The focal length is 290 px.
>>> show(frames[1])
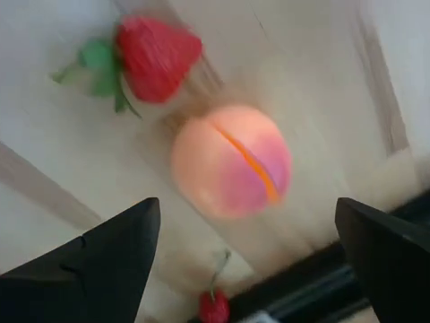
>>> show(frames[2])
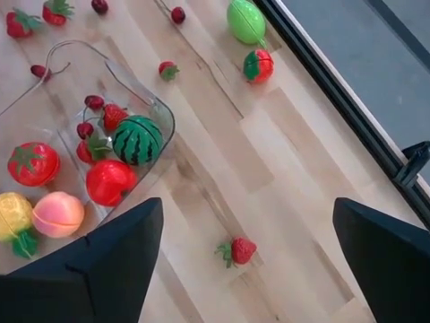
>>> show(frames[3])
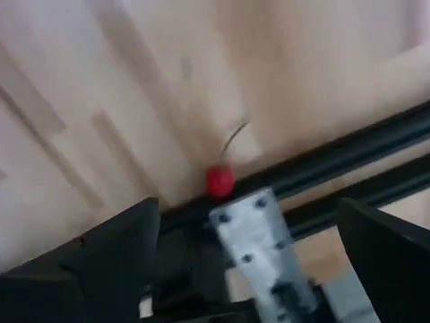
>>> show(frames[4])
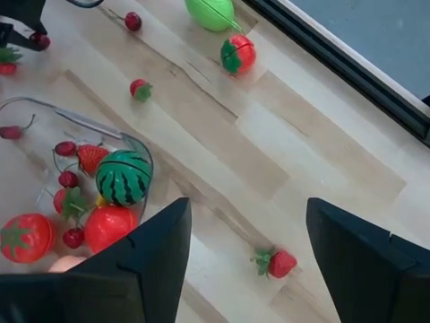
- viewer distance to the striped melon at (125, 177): 12.2 in.
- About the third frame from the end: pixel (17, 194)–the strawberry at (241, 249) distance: 10.7 in.
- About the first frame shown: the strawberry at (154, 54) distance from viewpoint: 4.1 in.
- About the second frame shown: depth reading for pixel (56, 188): 15.4 in.
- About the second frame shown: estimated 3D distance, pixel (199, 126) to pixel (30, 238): 9.8 in.
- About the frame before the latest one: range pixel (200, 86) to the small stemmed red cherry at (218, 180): 2.7 in.
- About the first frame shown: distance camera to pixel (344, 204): 4.0 in.
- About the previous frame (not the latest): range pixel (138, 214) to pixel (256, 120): 5.6 in.
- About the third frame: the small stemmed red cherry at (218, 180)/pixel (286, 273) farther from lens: Pixel (286, 273).
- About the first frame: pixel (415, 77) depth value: 5.9 in.
